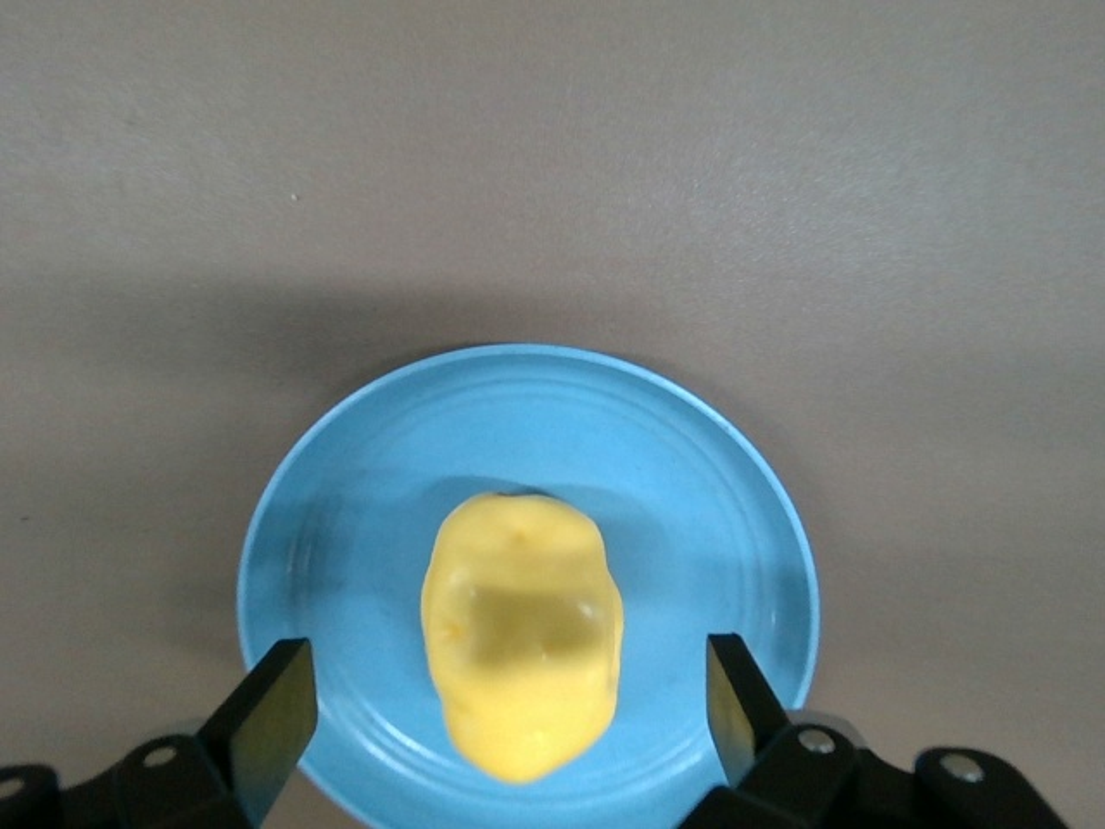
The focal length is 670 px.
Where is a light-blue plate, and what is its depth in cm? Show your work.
Position in the image: (589, 430)
Edge pixels: (239, 586), (815, 586)
Apparent size = 815 - 239 = 576 px
Physical size: about 19.1 cm
Depth = focal length * physical size / apparent size = 670 * 19.1 / 576 = 22.2 cm
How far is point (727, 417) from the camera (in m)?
0.230
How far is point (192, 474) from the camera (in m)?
0.241
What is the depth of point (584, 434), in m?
0.223
